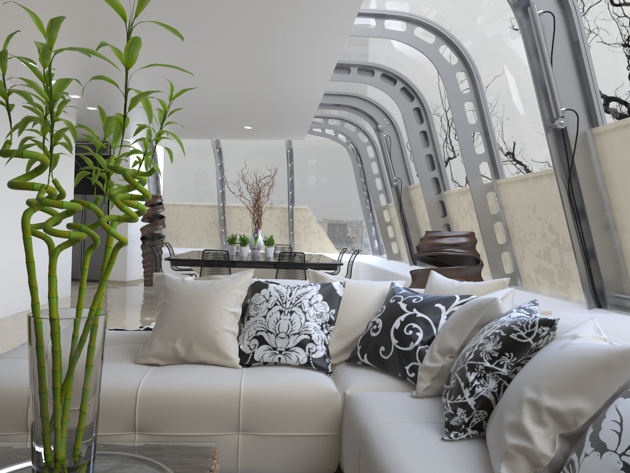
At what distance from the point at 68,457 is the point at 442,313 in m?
1.81

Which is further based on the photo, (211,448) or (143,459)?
(211,448)

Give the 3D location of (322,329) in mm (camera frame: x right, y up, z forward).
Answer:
(38, -492, 2897)

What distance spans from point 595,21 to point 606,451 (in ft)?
9.97

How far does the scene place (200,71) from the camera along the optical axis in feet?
19.6

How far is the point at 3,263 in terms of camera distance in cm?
671

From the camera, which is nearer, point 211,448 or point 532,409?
point 532,409

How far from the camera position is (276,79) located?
6208mm

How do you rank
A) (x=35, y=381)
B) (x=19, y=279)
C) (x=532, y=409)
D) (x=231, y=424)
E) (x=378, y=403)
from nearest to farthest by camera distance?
(x=35, y=381)
(x=532, y=409)
(x=378, y=403)
(x=231, y=424)
(x=19, y=279)

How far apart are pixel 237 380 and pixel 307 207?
926 cm

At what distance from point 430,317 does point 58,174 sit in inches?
290

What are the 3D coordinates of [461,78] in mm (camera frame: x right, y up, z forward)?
(1475, 1586, 5483)

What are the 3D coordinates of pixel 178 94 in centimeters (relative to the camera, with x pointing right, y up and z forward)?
(-35, 37, 141)

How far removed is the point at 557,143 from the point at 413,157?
320 centimetres

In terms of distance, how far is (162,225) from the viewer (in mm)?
10826

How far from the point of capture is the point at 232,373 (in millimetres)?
2663

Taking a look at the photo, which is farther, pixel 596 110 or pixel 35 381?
pixel 596 110

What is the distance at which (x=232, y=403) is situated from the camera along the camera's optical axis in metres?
2.47

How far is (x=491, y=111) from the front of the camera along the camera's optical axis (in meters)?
5.05

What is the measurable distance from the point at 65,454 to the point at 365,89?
6.96 metres

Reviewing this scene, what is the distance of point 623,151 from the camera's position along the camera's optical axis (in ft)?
10.9

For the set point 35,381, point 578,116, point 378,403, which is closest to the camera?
point 35,381

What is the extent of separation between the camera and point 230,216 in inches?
476
